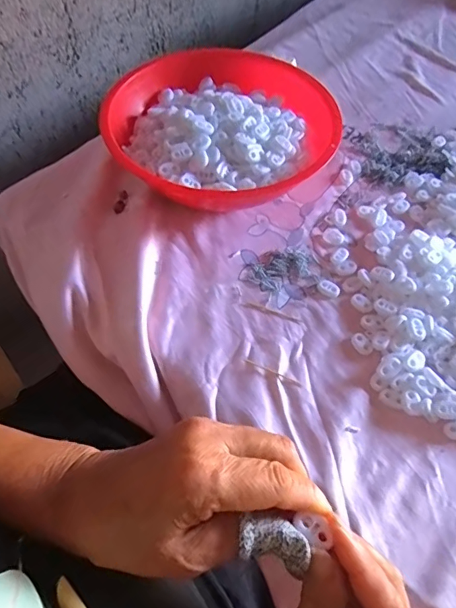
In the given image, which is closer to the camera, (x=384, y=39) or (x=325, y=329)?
(x=325, y=329)

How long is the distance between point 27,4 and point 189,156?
35.9cm

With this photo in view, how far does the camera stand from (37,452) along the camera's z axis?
0.260 metres

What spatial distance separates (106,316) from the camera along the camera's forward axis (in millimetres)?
435

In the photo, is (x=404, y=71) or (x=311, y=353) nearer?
(x=311, y=353)

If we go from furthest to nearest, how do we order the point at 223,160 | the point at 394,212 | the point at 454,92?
the point at 454,92 → the point at 394,212 → the point at 223,160

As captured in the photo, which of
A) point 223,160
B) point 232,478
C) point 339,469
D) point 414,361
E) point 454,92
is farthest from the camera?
point 454,92

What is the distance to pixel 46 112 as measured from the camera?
712mm

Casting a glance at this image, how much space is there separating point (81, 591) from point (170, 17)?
2.760ft

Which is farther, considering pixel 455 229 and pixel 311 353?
pixel 455 229

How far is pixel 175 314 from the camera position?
44.1 centimetres

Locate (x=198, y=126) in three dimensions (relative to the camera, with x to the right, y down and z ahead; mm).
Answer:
(-30, -180, 469)

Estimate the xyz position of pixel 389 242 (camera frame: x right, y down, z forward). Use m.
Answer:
(0.170, -0.065, 0.485)

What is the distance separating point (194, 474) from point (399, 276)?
323 millimetres

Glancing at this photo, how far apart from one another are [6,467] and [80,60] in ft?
2.153

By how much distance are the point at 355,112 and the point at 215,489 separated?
56.4cm

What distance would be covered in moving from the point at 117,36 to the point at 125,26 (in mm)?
21

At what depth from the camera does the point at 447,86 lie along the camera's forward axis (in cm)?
67.0

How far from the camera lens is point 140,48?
30.54 inches

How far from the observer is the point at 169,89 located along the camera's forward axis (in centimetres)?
54.8

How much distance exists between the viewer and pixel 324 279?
46.4 centimetres

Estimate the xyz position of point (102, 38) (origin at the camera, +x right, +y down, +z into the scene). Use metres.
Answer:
(-0.193, -0.410, 0.711)

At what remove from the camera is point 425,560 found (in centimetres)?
33.2
